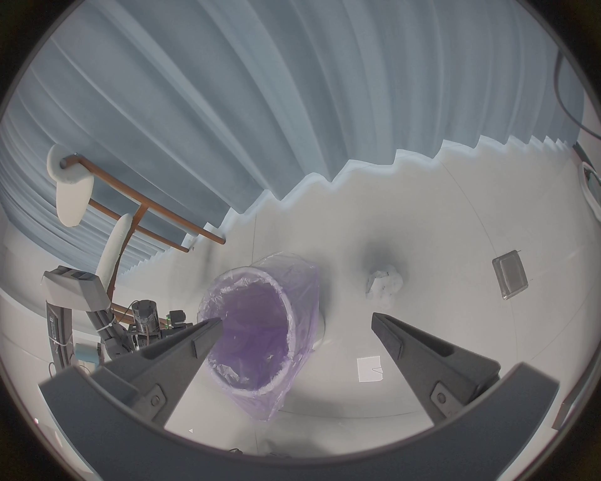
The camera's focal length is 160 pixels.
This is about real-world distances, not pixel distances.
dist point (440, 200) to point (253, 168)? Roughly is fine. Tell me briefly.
Point (440, 200) and point (253, 168) sit about 0.61 m from each other.

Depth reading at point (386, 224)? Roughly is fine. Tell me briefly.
The image puts point (386, 224) at a depth of 0.45 m.

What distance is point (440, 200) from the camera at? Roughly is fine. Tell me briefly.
In camera coordinates, point (440, 200) has a depth of 0.40 m.

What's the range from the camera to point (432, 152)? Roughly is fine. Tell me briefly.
In camera coordinates, point (432, 152) has a depth of 0.42 m.

